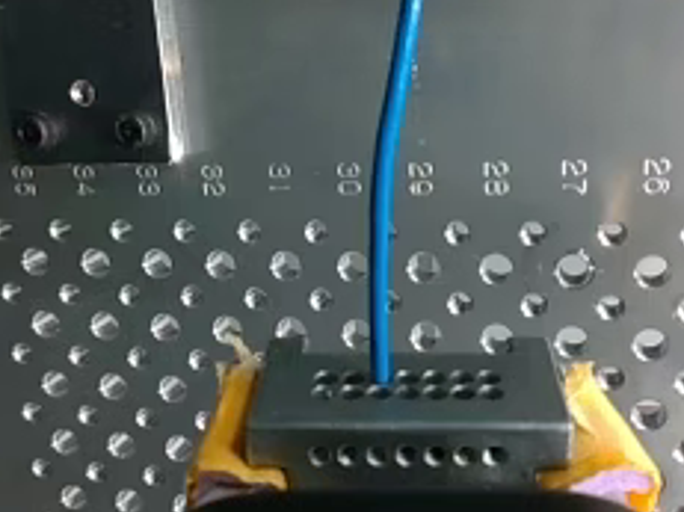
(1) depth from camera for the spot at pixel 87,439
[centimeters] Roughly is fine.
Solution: 29 cm
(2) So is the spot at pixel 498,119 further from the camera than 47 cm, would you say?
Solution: no
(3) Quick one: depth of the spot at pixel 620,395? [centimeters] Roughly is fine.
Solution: 24 cm
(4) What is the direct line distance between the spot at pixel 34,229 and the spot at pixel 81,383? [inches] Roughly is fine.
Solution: 2 in
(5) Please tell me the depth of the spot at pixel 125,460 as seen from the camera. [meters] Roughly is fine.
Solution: 0.29 m
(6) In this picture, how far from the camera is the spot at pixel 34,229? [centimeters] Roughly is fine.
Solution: 27 cm
